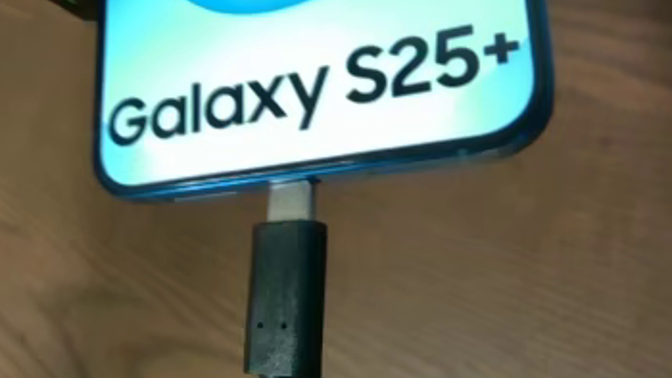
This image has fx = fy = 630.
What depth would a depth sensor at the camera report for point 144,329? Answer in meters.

Around 0.382 m

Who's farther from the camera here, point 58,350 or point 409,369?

Point 58,350

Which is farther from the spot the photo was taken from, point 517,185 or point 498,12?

Point 517,185

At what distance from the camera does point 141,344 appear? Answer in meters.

Around 0.379 m

